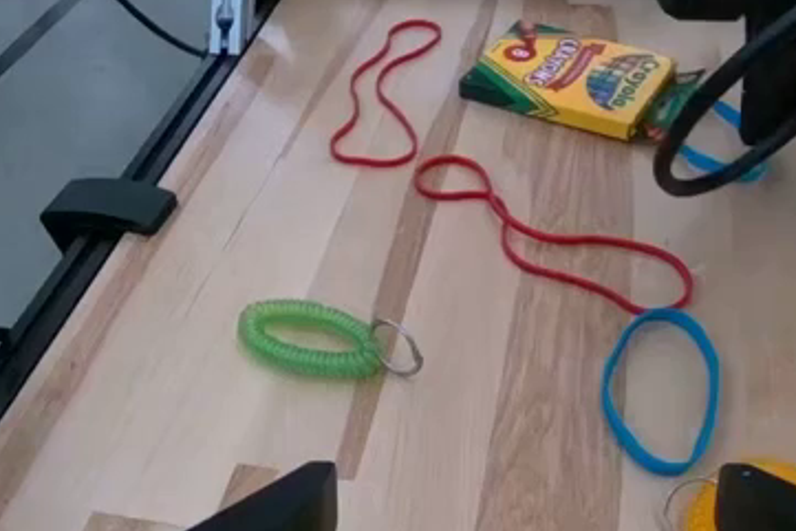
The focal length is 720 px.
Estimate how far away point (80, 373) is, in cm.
28.3
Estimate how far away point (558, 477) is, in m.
0.24
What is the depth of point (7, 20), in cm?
226.2
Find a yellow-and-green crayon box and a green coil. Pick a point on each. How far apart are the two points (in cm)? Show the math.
Yellow-and-green crayon box: pixel (563, 78), depth ≈ 37.1 cm
Green coil: pixel (353, 364), depth ≈ 27.4 cm
Gap in the image plane ≈ 17.6 cm
Depth gap = 37.1 - 27.4 = 9.7 cm
Distance = √(gap in the image plane² + depth gap²) = √(17.6² + 9.7²) = 20.1 cm
